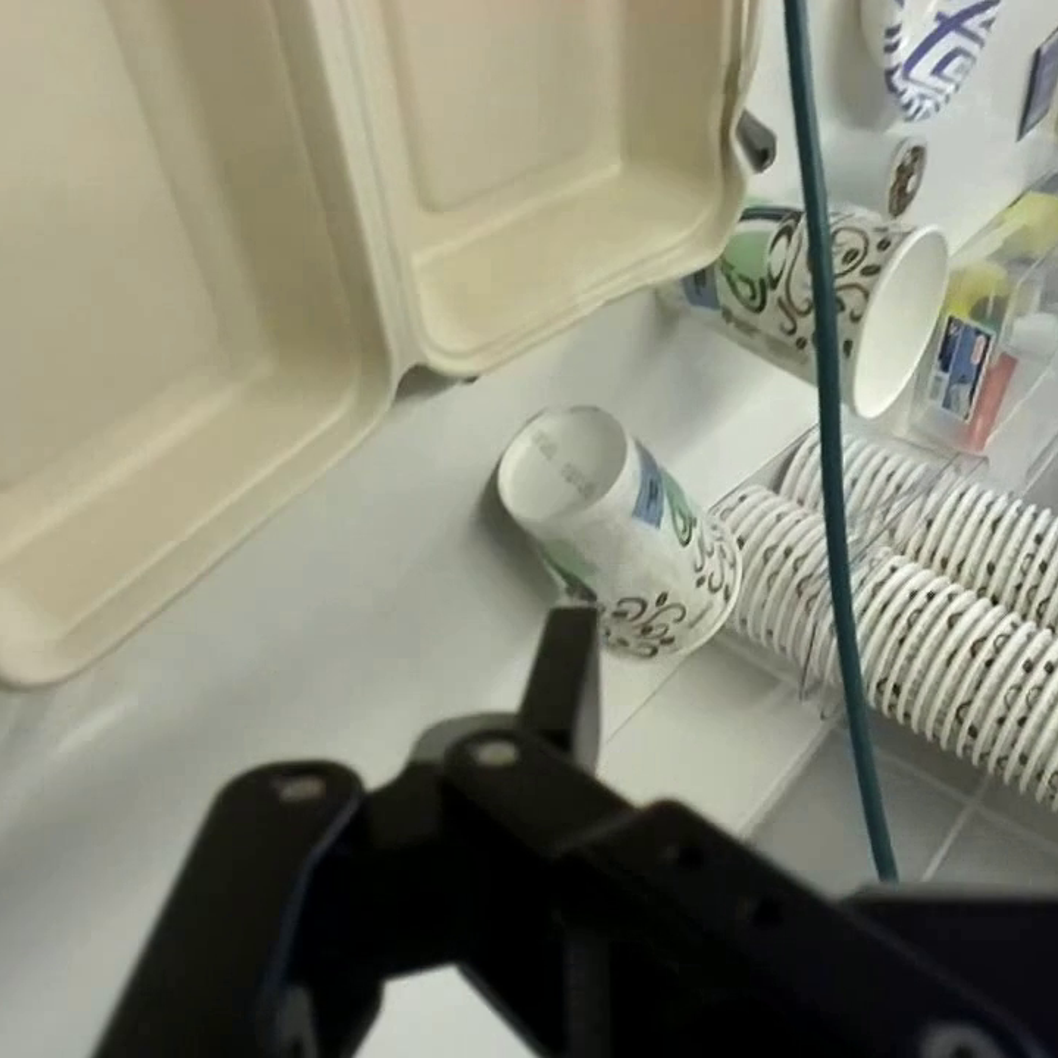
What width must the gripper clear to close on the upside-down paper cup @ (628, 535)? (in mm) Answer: 67 mm
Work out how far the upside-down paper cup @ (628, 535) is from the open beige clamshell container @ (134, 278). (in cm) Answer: 22.2 cm
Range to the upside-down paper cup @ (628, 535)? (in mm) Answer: 458 mm
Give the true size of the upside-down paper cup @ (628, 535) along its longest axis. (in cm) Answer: 13.6 cm
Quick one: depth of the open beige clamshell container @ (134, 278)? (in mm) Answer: 286 mm
